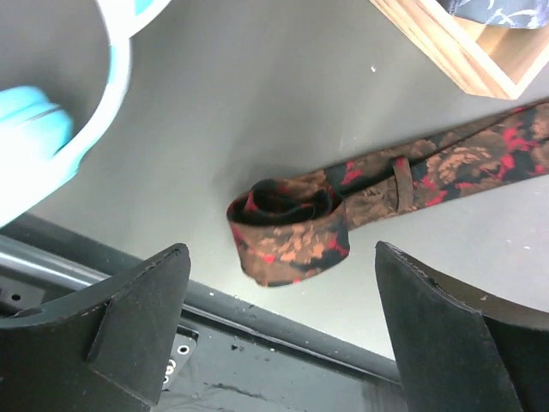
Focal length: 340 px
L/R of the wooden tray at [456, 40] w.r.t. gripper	Right.
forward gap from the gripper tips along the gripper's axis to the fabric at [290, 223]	63 mm.
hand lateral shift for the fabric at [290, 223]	Right by 7 mm.
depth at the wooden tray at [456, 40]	212 mm.
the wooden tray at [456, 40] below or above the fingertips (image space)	Above.
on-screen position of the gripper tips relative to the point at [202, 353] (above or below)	Above.
